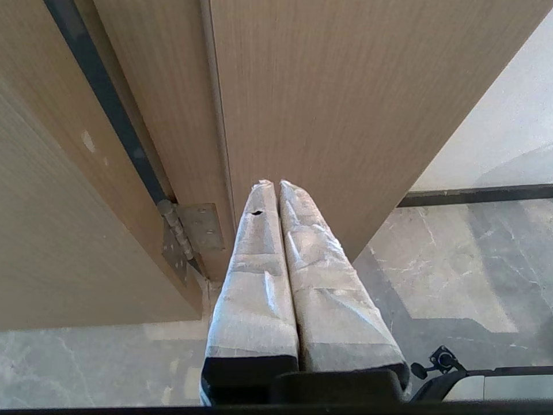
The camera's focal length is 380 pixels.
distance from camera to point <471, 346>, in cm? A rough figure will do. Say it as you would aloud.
Sixty-nine centimetres
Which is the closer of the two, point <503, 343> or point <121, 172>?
Point <121, 172>
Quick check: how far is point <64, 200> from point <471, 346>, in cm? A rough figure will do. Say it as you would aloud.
Seventy-one centimetres
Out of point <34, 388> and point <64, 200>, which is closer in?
Point <64, 200>
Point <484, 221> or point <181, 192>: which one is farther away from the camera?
Point <484, 221>
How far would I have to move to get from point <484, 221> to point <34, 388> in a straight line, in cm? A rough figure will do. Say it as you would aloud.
Ninety-one centimetres
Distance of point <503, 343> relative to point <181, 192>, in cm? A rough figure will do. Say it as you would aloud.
Sixty-four centimetres
